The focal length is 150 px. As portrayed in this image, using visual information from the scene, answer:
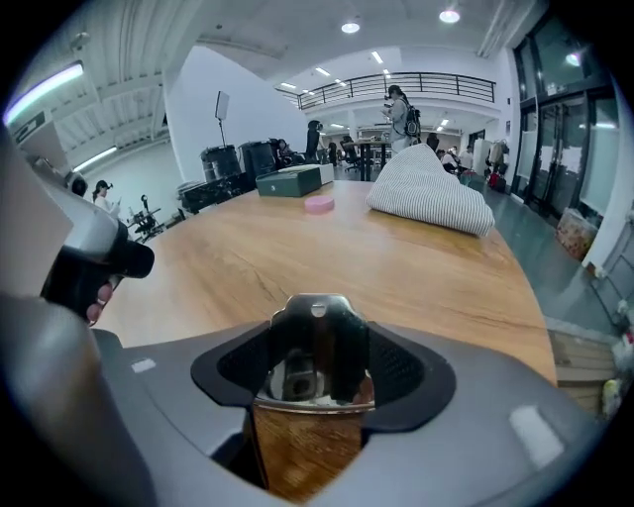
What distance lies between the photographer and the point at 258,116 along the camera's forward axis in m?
2.336

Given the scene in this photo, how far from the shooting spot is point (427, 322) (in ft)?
0.372

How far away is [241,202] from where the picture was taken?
21.86 inches

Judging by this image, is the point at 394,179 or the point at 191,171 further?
the point at 191,171

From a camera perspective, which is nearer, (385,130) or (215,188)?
(215,188)

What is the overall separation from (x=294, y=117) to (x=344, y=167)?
2.099 meters

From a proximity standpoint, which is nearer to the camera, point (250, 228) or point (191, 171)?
point (250, 228)

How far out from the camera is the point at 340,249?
0.222 metres

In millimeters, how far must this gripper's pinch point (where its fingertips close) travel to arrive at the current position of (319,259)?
108

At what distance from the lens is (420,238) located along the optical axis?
222mm

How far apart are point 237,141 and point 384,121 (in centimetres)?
444.7

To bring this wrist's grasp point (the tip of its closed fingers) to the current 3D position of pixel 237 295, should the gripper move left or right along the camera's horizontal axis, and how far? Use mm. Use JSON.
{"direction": "left", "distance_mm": 93}

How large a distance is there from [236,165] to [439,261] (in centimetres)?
283.8

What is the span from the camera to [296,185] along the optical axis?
472 millimetres

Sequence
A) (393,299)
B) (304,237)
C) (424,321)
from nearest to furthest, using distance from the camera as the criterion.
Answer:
1. (424,321)
2. (393,299)
3. (304,237)

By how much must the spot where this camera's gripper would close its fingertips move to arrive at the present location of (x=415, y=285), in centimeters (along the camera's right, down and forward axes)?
(11.7, -1.2, 4.3)

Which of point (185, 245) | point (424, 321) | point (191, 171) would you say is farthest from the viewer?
point (191, 171)

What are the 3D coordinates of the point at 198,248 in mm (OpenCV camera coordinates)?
(-269, -4, 279)

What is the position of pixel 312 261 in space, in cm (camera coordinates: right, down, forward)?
(-0.9, 1.7, 20.4)

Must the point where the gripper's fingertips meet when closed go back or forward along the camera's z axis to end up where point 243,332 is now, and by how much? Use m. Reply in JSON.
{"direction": "back", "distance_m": 0.026}

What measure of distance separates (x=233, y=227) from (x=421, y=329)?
0.412 meters

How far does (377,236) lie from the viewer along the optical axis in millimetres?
240

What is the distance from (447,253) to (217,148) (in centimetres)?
275.6

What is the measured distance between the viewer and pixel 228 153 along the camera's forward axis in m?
1.867

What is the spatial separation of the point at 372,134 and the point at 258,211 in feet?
18.434

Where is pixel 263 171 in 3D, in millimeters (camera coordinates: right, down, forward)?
(-1090, -1518, 2596)

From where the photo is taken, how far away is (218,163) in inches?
71.70
